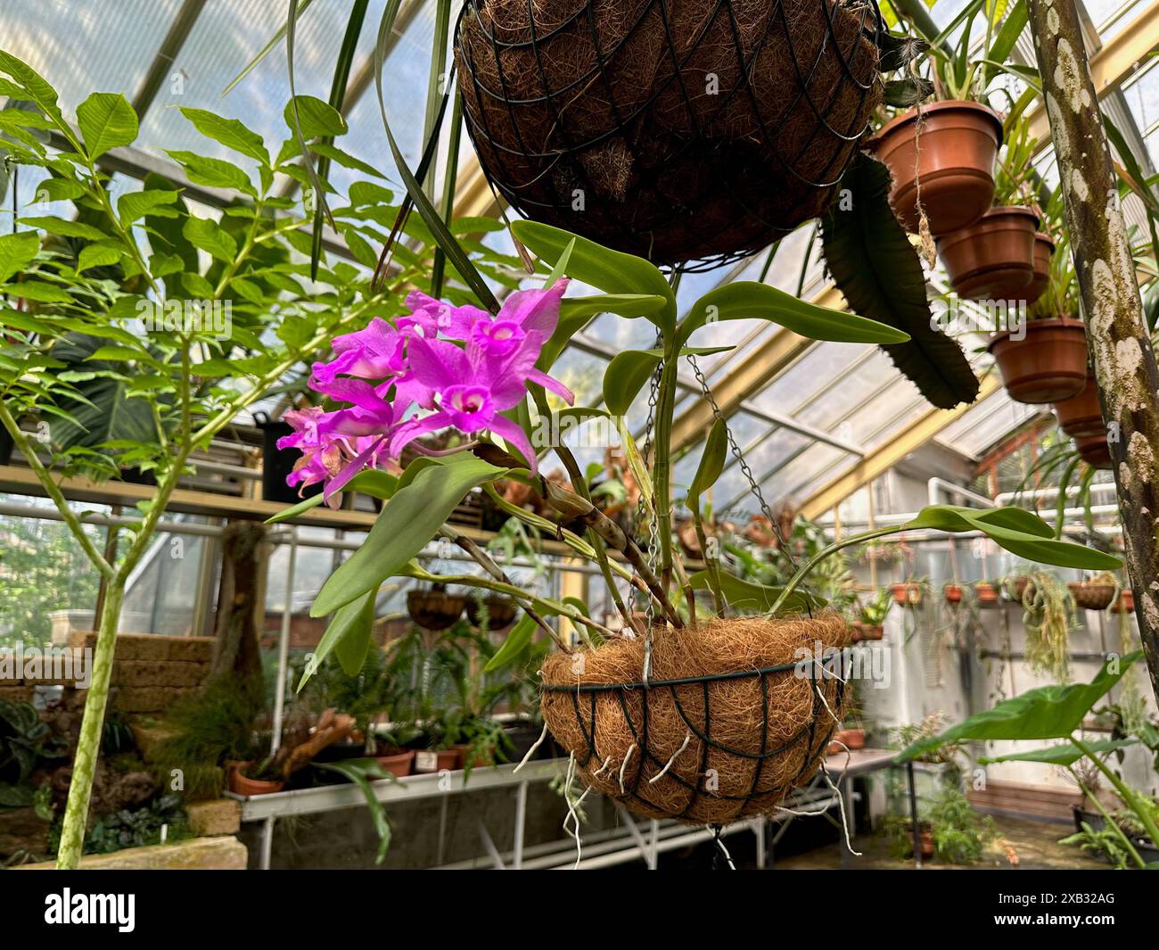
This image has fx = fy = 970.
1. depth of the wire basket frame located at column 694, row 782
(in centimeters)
74.6 centimetres or so.
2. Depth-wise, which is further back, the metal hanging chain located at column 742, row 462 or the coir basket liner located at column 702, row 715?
The metal hanging chain is farther.
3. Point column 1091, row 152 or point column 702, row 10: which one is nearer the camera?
The closer one is point column 702, row 10.
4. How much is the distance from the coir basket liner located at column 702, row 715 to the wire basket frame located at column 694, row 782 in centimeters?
Estimated: 6.1 centimetres.
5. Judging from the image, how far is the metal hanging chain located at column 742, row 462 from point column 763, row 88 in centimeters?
It comes to 33.6 centimetres.
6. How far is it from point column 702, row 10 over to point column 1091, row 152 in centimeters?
41.9 centimetres
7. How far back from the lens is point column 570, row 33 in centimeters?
Maybe 71.8 centimetres.
